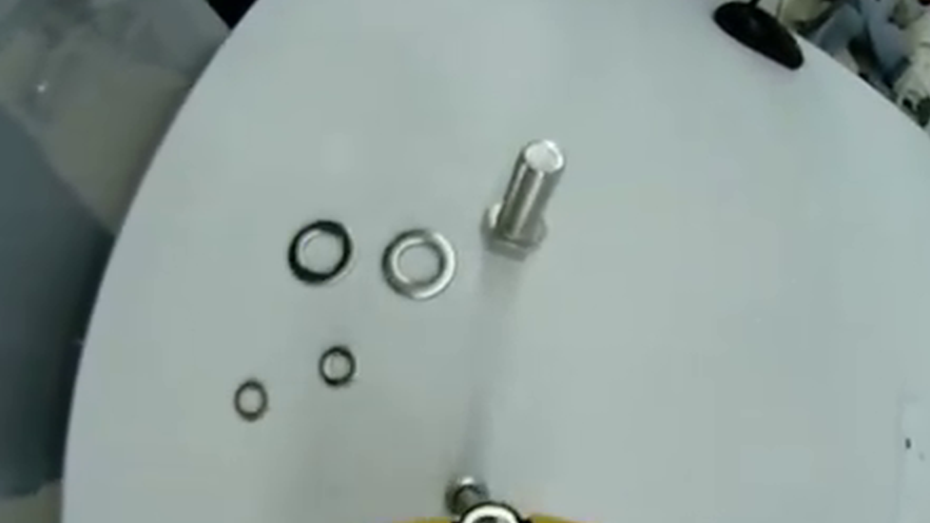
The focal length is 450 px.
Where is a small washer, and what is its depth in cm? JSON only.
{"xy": [410, 287], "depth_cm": 21.3}
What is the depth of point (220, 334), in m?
0.197
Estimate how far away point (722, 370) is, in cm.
22.1
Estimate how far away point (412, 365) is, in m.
0.204
